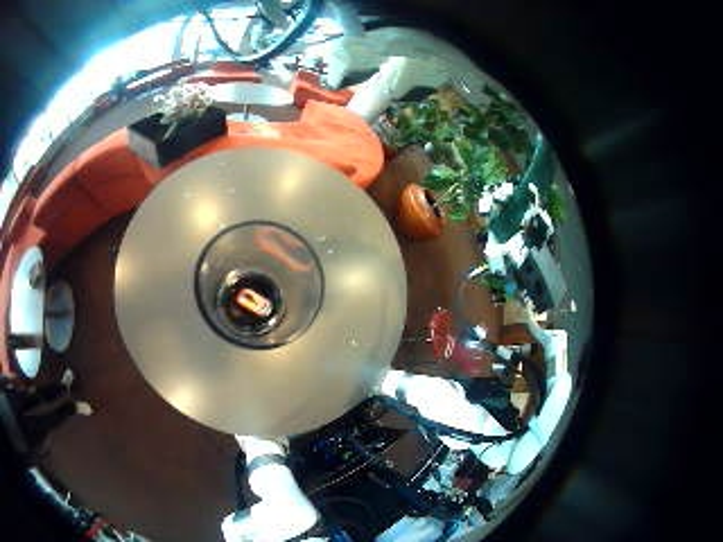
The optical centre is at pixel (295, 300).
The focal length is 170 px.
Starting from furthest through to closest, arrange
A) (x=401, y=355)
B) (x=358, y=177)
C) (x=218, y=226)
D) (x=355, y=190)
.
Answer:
(x=401, y=355)
(x=358, y=177)
(x=355, y=190)
(x=218, y=226)

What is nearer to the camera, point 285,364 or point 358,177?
point 285,364

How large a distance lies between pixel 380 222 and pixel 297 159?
0.386 meters

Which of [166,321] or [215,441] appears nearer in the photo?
[166,321]

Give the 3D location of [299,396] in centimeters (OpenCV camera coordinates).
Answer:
(1.6, 23.8, 38.6)

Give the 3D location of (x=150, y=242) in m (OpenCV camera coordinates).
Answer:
(-0.347, -0.141, 0.320)

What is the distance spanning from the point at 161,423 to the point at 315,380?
3.384 feet

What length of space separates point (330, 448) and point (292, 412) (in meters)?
0.237

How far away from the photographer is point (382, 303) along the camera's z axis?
50.5cm

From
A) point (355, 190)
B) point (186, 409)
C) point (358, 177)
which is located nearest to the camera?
point (186, 409)

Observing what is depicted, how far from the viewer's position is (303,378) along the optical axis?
0.396 metres

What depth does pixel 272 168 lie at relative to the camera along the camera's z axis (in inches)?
17.83

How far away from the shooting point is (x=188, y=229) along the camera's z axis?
355 mm

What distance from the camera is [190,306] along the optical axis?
339mm

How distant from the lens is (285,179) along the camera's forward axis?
46.1 cm

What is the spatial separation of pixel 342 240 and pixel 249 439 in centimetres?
61.4

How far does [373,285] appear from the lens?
504mm

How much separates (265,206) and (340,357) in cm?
46.2

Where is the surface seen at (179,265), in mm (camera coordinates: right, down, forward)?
(-261, -82, 340)

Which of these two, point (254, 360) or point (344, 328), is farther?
point (344, 328)

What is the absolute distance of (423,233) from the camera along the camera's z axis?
1464mm

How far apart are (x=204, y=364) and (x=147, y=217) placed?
399 millimetres

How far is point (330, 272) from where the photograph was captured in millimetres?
460
